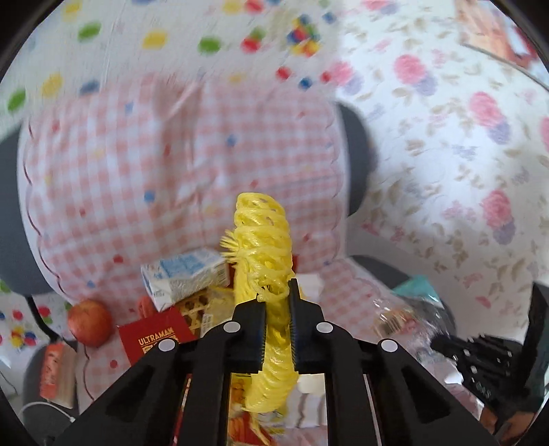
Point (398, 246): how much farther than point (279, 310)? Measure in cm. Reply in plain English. Something like 52.3cm.
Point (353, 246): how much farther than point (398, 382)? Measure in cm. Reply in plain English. Something like 72.3cm.
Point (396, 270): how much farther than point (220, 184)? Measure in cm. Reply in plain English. Something like 15.3cm.
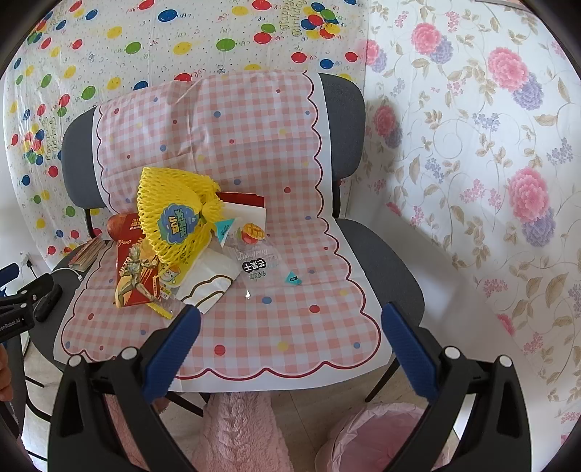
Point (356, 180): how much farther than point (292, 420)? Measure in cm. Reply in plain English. Something like 30.0cm.
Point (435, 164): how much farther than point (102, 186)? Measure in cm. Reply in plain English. Something like 6.9cm.
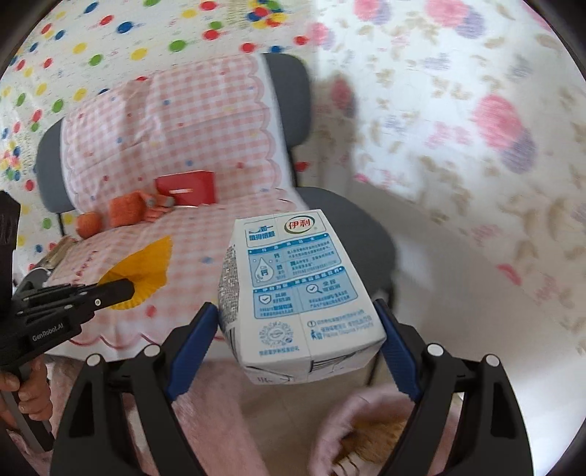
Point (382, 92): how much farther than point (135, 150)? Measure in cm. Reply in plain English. Something like 6.9cm.
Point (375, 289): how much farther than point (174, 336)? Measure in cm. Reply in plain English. Something like 17.6cm.
